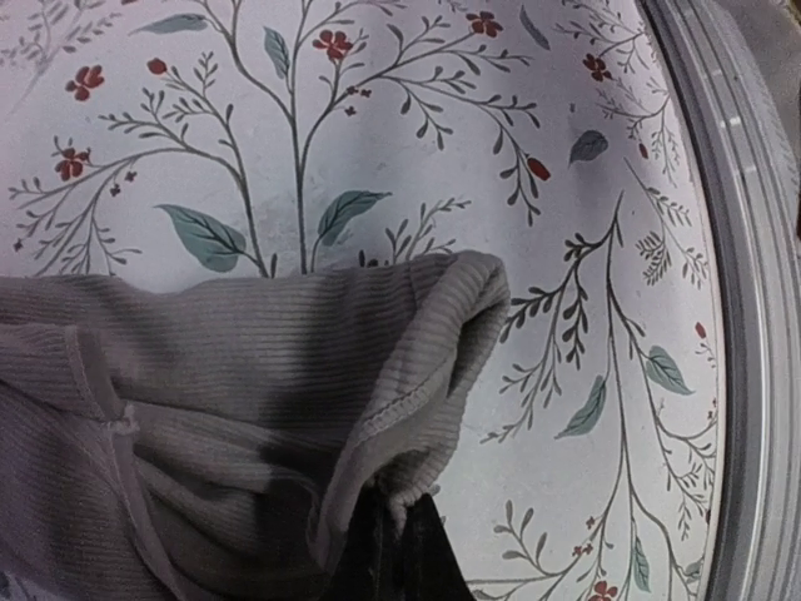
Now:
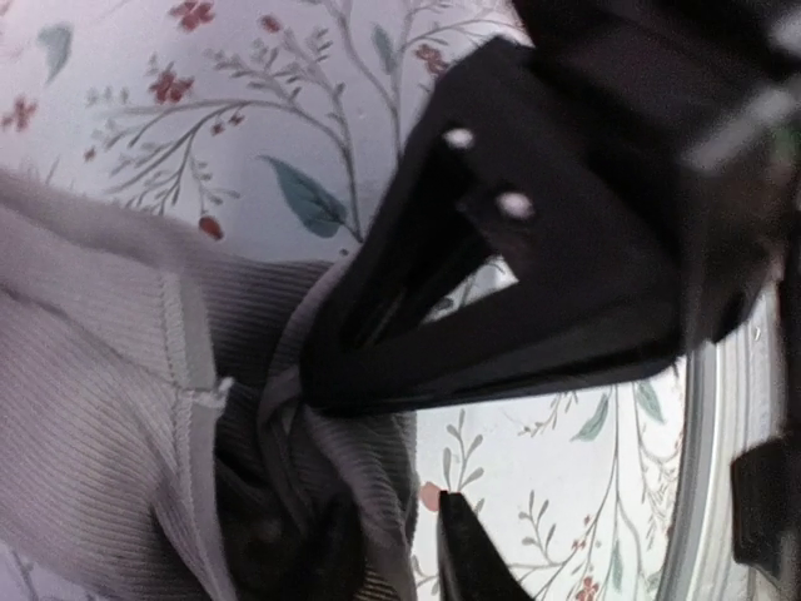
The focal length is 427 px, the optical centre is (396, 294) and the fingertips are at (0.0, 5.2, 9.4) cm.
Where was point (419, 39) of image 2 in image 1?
[318, 27]
